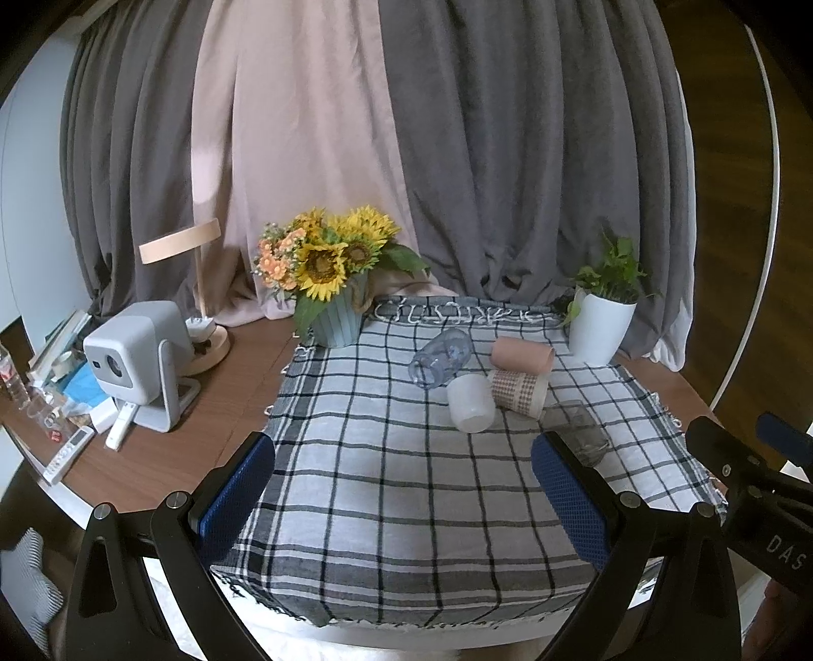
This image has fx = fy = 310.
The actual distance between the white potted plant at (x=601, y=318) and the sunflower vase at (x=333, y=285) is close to 19.4 inches.
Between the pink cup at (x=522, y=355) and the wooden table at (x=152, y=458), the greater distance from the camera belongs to the pink cup.
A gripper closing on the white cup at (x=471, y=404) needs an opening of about 2.5 inches.
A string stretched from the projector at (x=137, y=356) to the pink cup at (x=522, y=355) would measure 24.1 inches.
